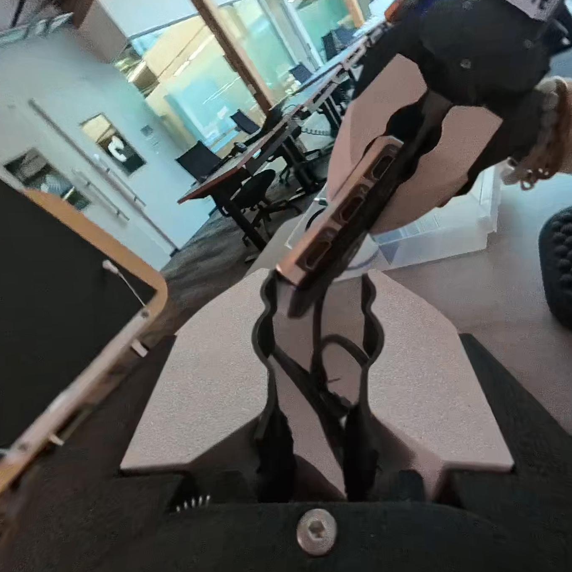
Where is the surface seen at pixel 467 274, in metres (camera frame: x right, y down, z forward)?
(0.228, -0.013, 0.397)

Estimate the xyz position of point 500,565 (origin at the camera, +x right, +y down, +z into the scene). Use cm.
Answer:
(2.9, 3.8, 4.1)

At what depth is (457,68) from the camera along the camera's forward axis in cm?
17.7

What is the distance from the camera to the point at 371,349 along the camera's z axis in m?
0.099

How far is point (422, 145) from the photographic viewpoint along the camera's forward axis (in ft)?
0.574

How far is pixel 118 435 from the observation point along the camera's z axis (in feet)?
0.230

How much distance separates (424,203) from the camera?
0.163 metres

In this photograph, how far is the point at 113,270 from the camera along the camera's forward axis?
1.629 feet

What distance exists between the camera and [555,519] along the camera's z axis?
0.048m

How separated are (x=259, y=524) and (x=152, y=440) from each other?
0.096 feet

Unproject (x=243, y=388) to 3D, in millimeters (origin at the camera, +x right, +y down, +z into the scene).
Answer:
(-9, 24, 78)

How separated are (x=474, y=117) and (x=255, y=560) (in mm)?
205

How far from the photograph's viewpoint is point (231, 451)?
0.217ft

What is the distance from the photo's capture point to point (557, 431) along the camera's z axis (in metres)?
0.060
